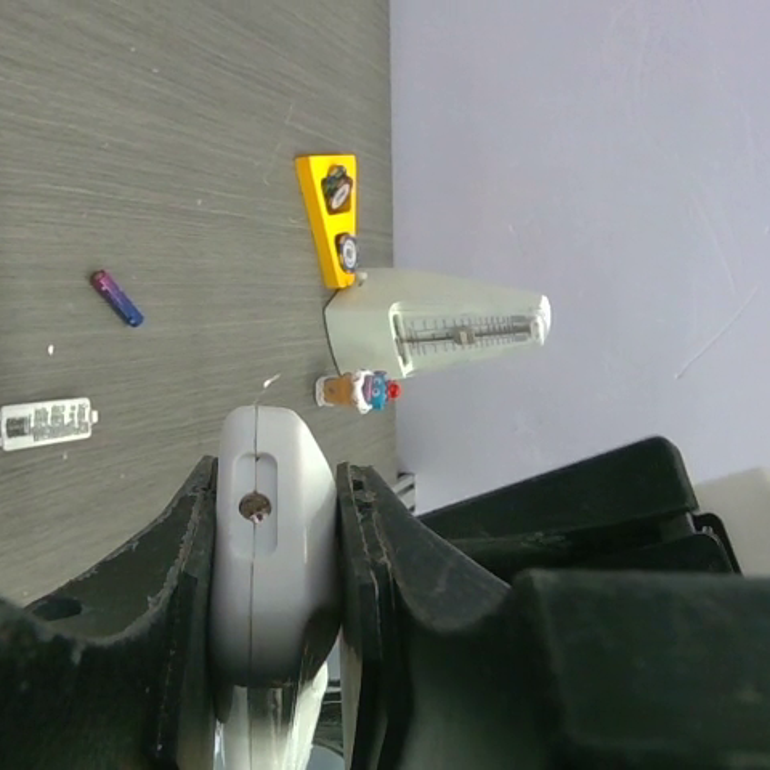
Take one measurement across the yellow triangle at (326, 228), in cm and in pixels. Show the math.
Physical size ≈ 12.3 cm
Edges: (326, 154), (326, 286)
Size in the image = 286 − 154 = 132 px
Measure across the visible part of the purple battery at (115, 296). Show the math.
Physical size ≈ 4.2 cm
Edges: (96, 273), (137, 324)
Size in the image = √((137 − 96)² + (324 − 273)²) = 65 px
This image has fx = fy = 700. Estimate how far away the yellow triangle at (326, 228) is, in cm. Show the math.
Distance = focal length × physical size ÷ size in the image = 700 × 12.3 ÷ 132 = 65.2 cm
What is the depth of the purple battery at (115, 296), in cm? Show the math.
Distance = focal length × physical size ÷ size in the image = 700 × 4.2 ÷ 65 = 45.2 cm
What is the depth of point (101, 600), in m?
0.07
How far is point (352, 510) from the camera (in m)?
0.11
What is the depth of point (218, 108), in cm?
52.3
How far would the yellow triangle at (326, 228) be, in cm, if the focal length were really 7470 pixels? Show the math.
Distance = focal length × physical size ÷ size in the image = 7470 × 12.3 ÷ 132 = 696.1 cm
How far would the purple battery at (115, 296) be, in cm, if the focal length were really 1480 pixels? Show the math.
Distance = focal length × physical size ÷ size in the image = 1480 × 4.2 ÷ 65 = 95.6 cm
